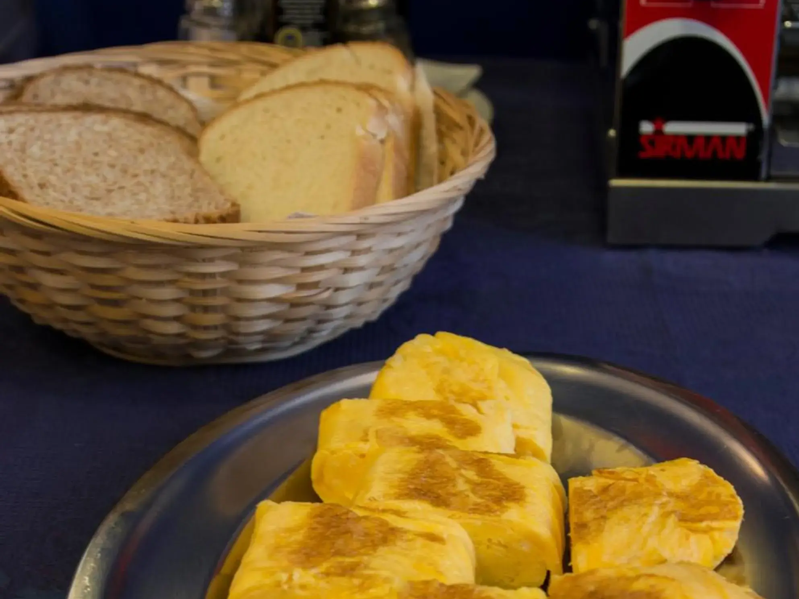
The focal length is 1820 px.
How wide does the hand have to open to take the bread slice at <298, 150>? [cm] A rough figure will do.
In reality, the bread slice at <298, 150> is 11 centimeters wide.
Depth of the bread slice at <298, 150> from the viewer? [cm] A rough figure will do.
The camera sees the bread slice at <298, 150> at a depth of 104 centimeters.
